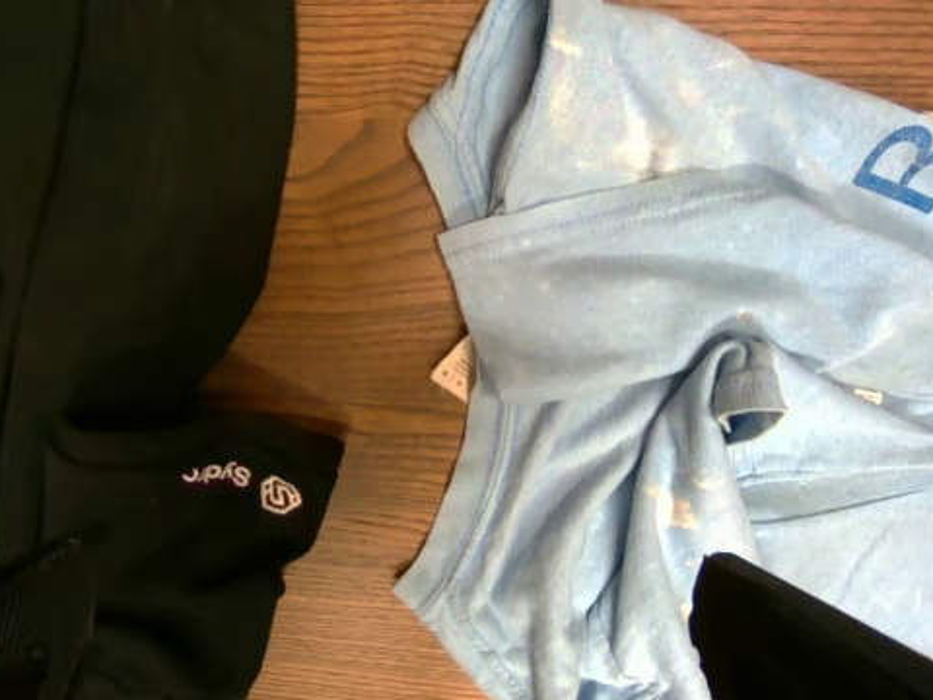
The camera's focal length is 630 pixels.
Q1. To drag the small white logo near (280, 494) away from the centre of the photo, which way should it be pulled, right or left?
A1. Left

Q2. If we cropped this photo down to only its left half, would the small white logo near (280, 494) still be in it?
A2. Yes

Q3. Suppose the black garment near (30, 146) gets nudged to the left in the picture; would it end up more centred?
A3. No

